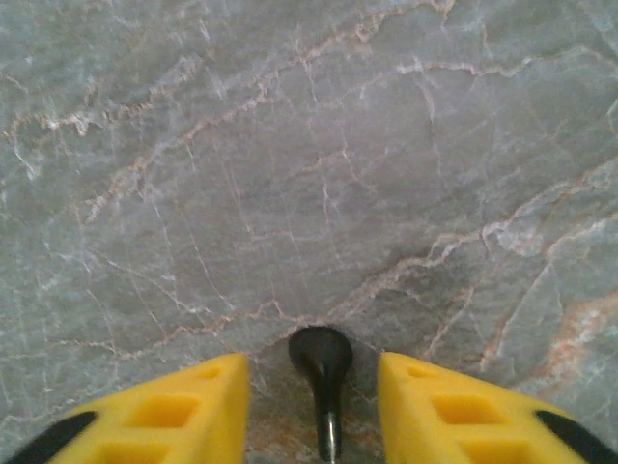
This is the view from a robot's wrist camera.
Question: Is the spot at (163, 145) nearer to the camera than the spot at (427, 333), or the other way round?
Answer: spot at (427, 333)

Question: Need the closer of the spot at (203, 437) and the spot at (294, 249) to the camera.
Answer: spot at (203, 437)

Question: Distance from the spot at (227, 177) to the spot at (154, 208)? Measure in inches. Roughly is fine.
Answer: 1

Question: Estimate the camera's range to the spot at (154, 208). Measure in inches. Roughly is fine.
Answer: 5

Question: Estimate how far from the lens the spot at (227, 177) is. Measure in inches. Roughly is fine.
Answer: 5

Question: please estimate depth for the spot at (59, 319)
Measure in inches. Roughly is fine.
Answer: 5

